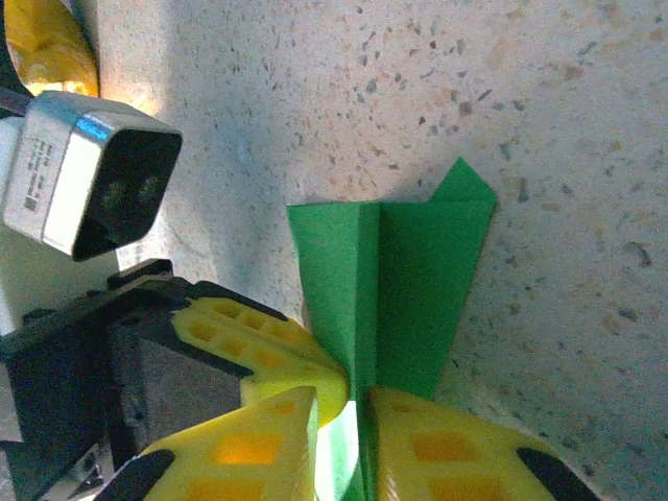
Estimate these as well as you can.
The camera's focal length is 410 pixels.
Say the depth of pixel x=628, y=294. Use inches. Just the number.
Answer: 2.7
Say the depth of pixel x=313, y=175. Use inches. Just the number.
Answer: 5.2
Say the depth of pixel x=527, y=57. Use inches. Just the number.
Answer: 2.8
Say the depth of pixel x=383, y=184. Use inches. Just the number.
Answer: 4.3
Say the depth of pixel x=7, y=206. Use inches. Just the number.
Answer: 4.4
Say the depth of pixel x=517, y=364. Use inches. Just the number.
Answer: 3.5
